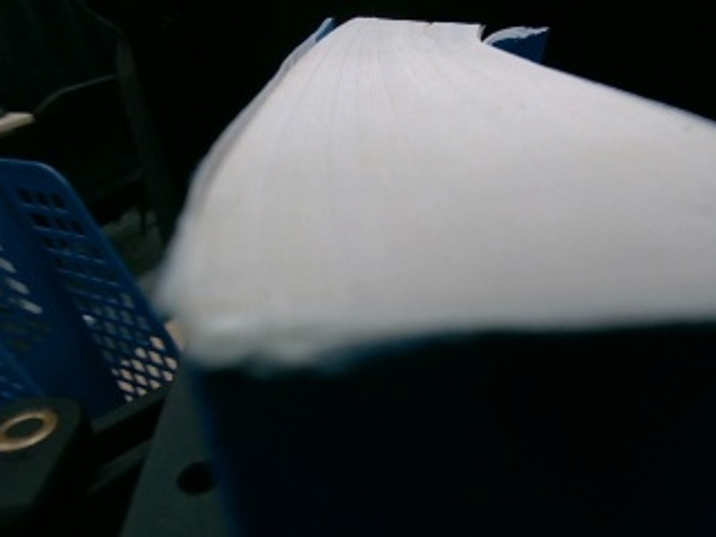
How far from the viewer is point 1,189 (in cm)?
34.5

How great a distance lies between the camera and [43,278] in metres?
0.375

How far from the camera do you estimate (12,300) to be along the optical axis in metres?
0.362

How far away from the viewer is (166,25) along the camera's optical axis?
128.4cm

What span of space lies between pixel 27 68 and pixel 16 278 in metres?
2.243

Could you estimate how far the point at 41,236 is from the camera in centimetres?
35.7

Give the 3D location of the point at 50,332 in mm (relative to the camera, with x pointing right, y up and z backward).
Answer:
(-242, -50, -387)

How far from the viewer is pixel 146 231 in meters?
2.308

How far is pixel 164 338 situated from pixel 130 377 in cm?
9.6

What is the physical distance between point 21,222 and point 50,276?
1.77 inches

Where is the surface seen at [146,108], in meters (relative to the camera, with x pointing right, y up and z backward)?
(-0.569, 0.431, -1.319)

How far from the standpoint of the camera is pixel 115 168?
1.833 m

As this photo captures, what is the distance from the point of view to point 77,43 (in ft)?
7.261

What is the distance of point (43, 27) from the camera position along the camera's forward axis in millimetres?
2103

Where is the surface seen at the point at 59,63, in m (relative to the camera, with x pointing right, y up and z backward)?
(-1.321, 0.907, -2.172)

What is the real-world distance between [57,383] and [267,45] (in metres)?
1.043

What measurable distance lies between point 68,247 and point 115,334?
7.8cm
